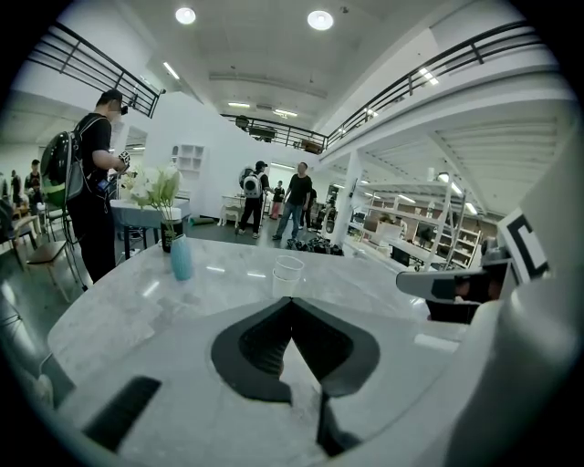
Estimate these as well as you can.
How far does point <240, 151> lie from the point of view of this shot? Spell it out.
Ten feet.

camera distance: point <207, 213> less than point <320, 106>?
Yes.

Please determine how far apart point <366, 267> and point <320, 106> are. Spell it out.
Nineteen feet.

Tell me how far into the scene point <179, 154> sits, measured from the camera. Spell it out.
Eight feet.

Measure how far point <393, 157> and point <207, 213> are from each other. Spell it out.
Sixteen feet.

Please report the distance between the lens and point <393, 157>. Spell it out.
Nine feet.

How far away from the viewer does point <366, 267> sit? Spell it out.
Two feet.

